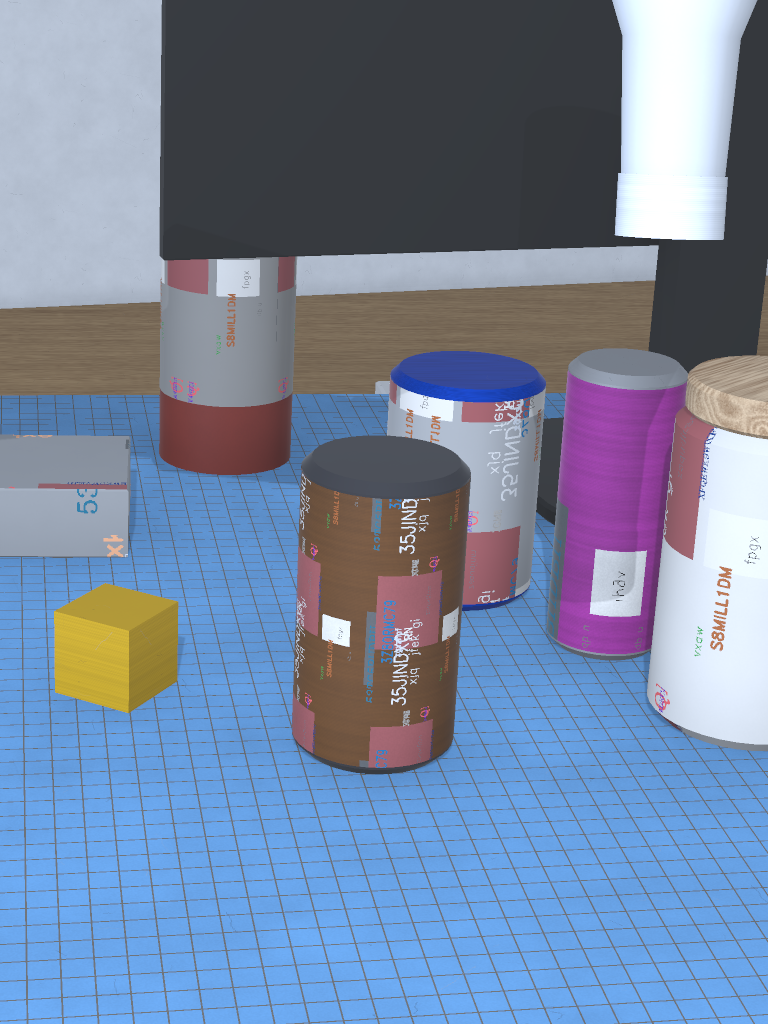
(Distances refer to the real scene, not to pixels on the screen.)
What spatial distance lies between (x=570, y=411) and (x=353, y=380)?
9.620 ft

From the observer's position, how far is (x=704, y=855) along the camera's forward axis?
28.81 inches

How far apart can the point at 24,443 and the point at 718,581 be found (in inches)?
16.01

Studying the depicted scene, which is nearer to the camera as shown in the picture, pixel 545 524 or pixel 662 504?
pixel 662 504

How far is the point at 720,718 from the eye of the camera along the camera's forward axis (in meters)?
0.807

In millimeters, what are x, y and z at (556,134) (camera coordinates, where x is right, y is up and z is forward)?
(92, 201, 1050)

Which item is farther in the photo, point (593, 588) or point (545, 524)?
point (545, 524)

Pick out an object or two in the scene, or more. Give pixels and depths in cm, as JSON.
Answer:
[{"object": "block", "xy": [116, 647], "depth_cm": 81.3}]

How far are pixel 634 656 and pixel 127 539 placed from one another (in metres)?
0.261

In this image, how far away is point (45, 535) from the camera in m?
0.975

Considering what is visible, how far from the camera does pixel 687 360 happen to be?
43.09 inches

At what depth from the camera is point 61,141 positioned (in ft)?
13.439

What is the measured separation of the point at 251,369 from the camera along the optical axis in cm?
109.2

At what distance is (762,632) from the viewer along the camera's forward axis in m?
0.791

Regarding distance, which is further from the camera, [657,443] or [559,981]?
[657,443]

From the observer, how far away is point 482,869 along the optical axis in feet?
2.343

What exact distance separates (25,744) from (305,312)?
3516mm

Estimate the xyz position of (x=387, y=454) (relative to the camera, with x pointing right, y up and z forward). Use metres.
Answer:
(0.001, 0.022, 0.769)
